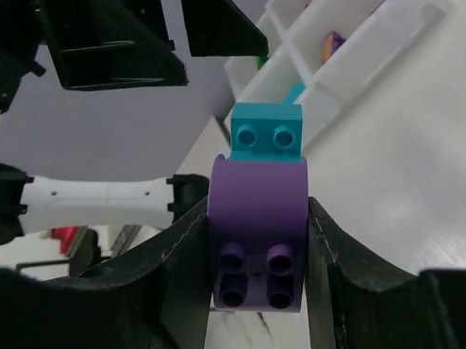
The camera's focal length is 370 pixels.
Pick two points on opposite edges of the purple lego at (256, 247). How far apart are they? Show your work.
True size ≈ 5.3 cm
Edges: (254, 309), (259, 161)
Apparent size = sqrt((259 - 254)^2 + (309 - 161)^2) = 148 px
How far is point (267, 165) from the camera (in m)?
0.124
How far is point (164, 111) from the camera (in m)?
0.801
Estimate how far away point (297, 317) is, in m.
0.502
